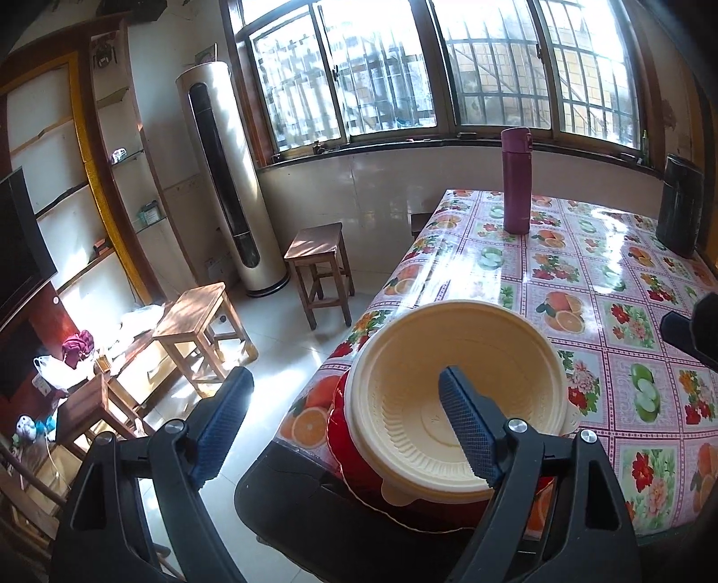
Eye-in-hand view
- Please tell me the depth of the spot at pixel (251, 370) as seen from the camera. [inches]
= 54.4
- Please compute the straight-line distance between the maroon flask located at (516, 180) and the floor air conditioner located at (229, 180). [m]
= 1.636
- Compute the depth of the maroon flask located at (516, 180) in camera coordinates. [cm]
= 43.5
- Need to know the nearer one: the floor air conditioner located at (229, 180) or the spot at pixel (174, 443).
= spot at pixel (174, 443)
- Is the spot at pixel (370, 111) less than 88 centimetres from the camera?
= No
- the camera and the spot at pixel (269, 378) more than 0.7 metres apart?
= Yes
